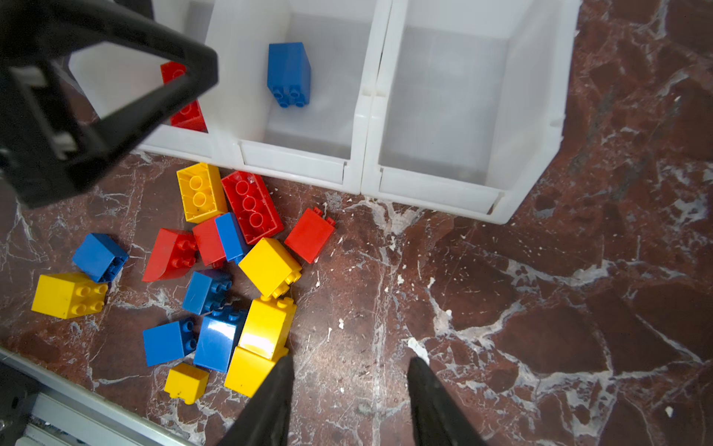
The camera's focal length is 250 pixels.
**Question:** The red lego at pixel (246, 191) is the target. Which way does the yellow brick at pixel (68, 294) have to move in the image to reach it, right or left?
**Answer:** right

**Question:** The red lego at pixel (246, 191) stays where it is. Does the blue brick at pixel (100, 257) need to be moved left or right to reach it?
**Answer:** right

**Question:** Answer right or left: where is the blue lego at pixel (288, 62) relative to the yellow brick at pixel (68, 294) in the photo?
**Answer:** right

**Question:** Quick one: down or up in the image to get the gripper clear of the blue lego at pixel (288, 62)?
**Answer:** down

